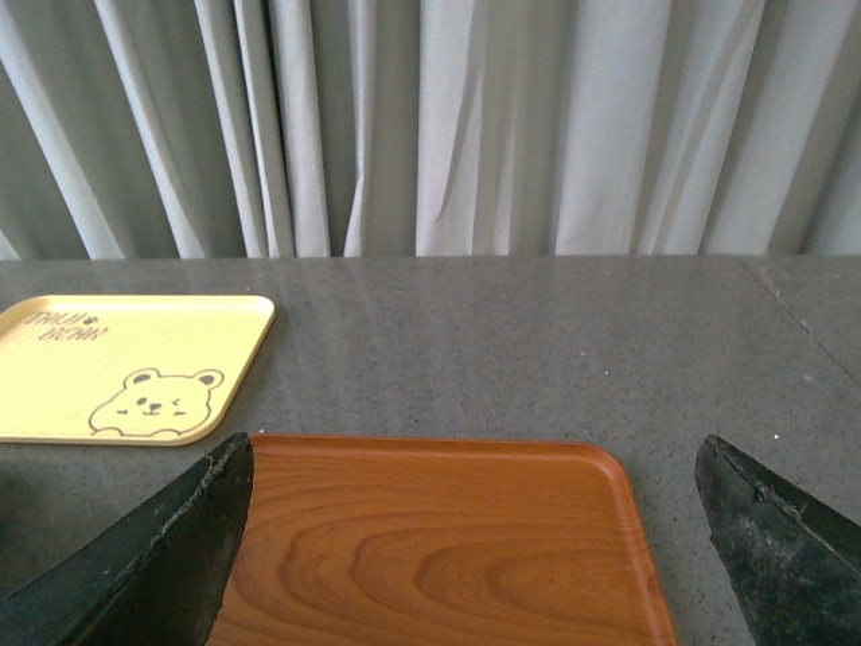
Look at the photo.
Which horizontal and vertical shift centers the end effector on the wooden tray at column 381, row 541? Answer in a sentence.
Translate 4.1 cm to the left and 22.6 cm down.
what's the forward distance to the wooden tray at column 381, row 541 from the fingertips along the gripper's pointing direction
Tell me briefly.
Approximately 15.8 cm.
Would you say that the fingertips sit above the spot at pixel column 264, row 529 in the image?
Yes.
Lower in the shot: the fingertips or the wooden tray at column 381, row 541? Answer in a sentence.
In the shot, the wooden tray at column 381, row 541 appears lower than the fingertips.
